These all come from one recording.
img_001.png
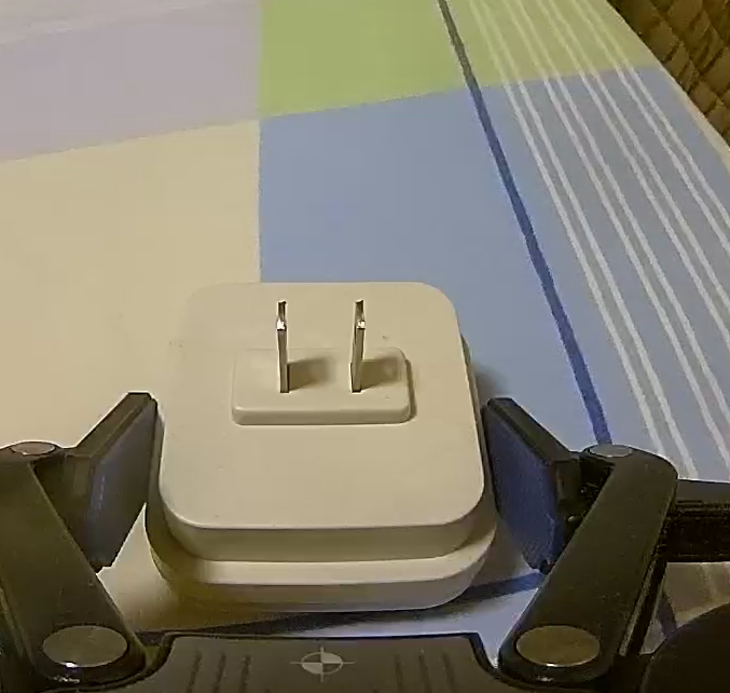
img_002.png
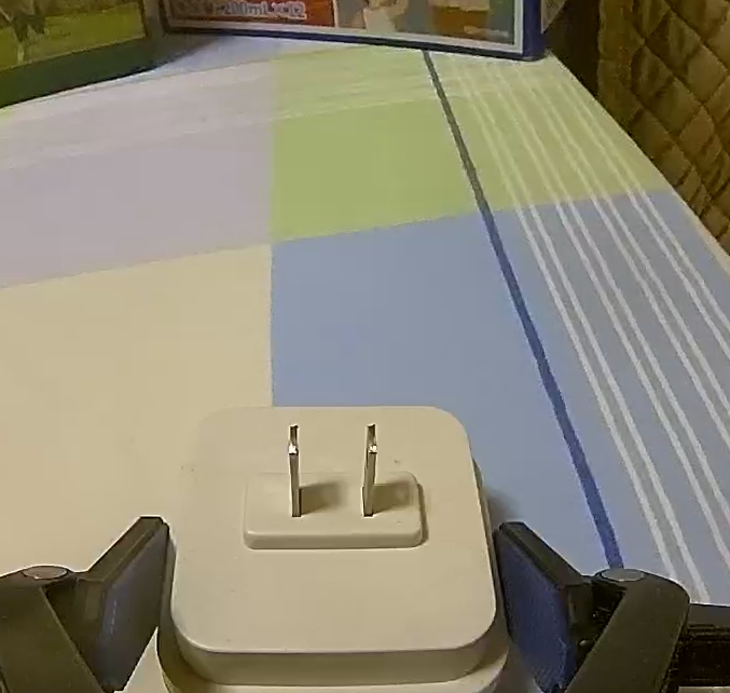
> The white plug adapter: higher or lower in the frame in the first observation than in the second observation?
Higher.
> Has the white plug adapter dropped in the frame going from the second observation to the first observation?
No.
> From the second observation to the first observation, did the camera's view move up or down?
Down.
